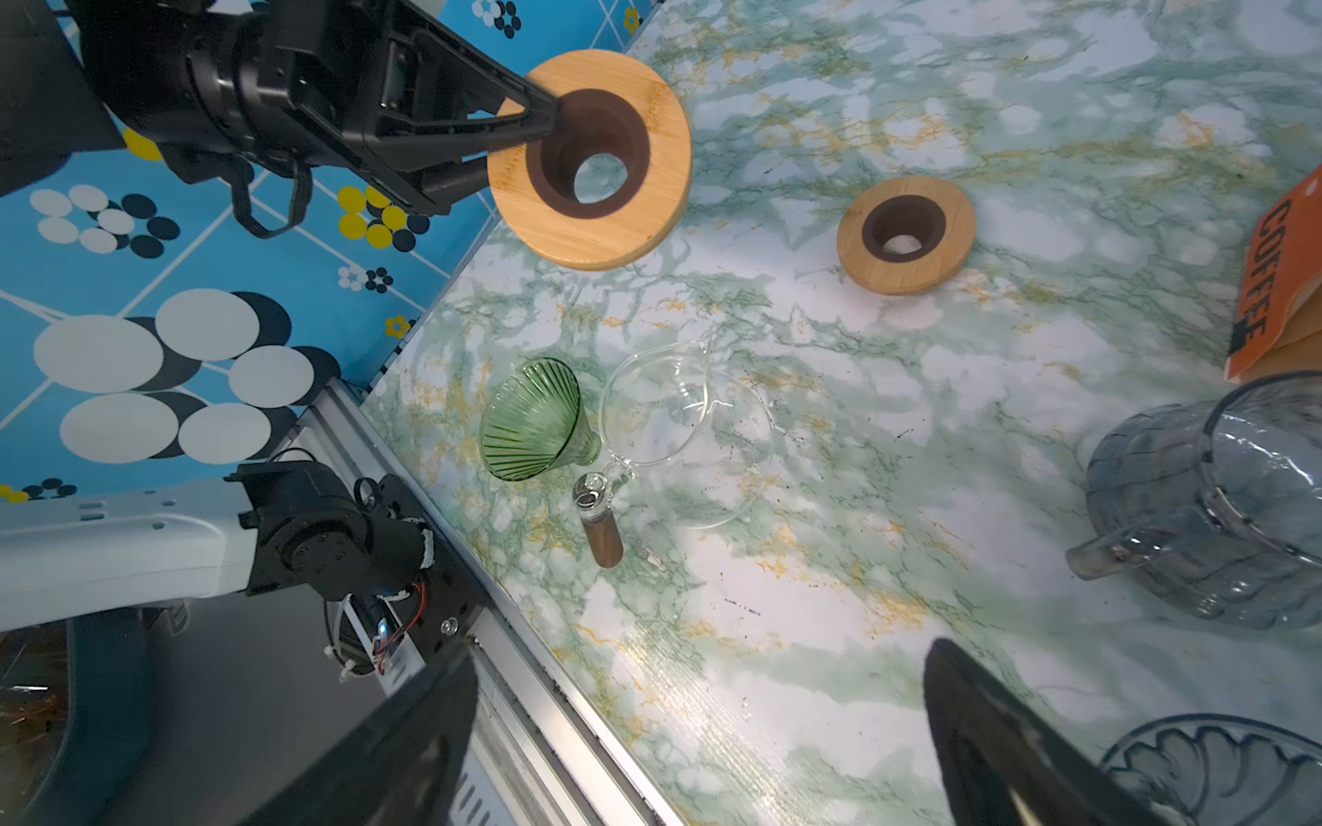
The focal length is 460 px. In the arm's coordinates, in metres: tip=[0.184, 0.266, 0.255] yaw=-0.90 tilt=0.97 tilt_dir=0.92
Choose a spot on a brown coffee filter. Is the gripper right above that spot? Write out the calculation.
Brown coffee filter: at (920, 208)
Where the gripper would land: (821, 649)
Offset right in the picture ~ 0.115 m
Offset up in the picture ~ 0.291 m
Picture right, in the arm's axes = (cos(yaw), sin(yaw)) = (cos(-0.90), sin(-0.90)) = (0.622, -0.783)
Picture up, in the arm's axes = (-sin(yaw), cos(yaw)) = (0.783, 0.622)
Move = offset right * picture right + offset up * picture up = 0.115 * (0.622, -0.783) + 0.291 * (0.783, 0.622) = (0.299, 0.091) m
Target = tip + move = (0.184, 0.266) + (0.299, 0.091) = (0.483, 0.357) m
Distance to move = sqrt(0.299**2 + 0.091**2) = 0.313 m
Lined up (within 0.02 m)? 0.313 >= 0.02, so no
